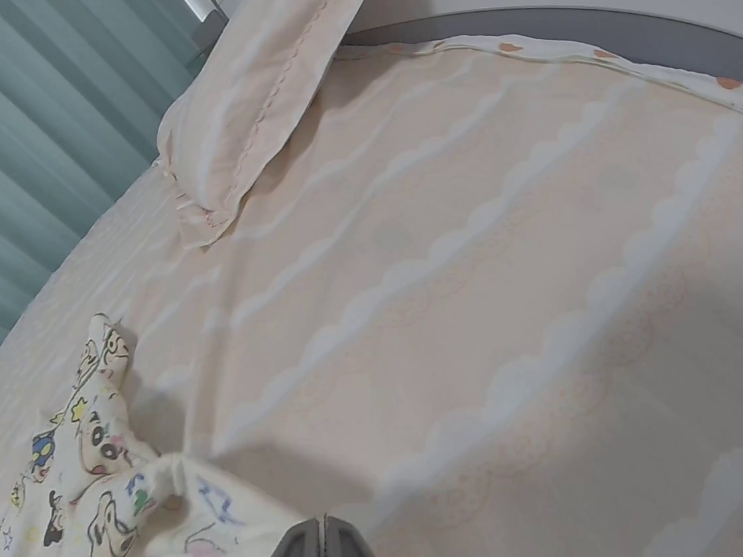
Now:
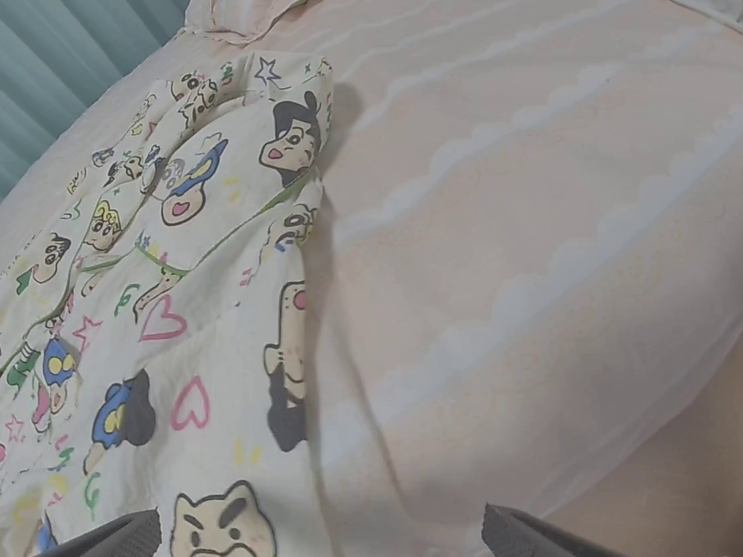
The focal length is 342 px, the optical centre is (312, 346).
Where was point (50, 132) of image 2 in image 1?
[42, 266]
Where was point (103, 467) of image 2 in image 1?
out of view
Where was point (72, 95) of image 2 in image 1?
[62, 225]
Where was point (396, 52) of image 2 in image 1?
[493, 454]
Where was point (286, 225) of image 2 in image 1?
out of view
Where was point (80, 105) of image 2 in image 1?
[71, 236]
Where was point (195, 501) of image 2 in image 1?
out of view
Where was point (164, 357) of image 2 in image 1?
out of view
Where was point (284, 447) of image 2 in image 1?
out of view
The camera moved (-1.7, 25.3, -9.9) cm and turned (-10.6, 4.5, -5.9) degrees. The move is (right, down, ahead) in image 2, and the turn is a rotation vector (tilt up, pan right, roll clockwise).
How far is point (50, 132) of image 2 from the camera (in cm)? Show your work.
Same point in image 1: (42, 266)
Lens distortion: too large to triangulate
Depth by eye ≈ 110.4 cm
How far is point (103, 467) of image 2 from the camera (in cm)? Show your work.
Same point in image 1: out of view, so can't triangulate
Depth by eye ≈ 13.2 cm
